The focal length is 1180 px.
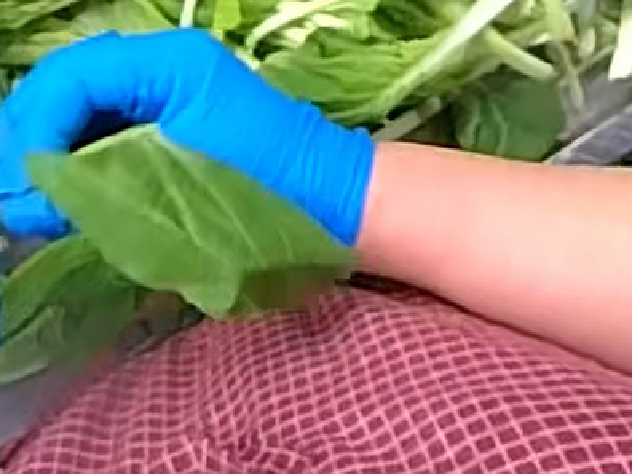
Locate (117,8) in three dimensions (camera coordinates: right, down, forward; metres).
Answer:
(-0.093, -0.107, 0.543)

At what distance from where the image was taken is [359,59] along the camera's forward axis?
52.7 cm

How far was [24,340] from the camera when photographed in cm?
59.0

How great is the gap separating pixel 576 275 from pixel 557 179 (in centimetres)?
3.3

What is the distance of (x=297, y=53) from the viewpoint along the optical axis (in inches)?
21.19

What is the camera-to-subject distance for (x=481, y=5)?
0.54m

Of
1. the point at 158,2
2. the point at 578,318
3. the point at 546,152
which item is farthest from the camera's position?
the point at 546,152

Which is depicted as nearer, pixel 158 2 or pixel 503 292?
pixel 503 292

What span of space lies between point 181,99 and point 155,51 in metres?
0.02

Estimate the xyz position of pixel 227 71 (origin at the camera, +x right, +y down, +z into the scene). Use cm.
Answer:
(-3.0, -5.7, 40.2)

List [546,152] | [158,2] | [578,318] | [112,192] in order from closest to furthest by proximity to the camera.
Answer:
[112,192], [578,318], [158,2], [546,152]

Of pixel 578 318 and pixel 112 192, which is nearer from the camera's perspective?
pixel 112 192

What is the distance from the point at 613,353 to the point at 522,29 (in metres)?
0.22

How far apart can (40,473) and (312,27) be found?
0.799 ft

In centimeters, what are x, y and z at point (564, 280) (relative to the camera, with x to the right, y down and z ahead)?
(8.3, 1.4, 40.7)

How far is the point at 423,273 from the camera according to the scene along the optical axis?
41.0 cm

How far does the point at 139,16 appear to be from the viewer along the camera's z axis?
0.54 meters

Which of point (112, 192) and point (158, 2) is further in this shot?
point (158, 2)

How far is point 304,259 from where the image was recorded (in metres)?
0.36

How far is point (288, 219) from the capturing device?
0.36 metres

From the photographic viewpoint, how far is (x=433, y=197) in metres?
0.41

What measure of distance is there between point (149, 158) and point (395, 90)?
0.20 meters
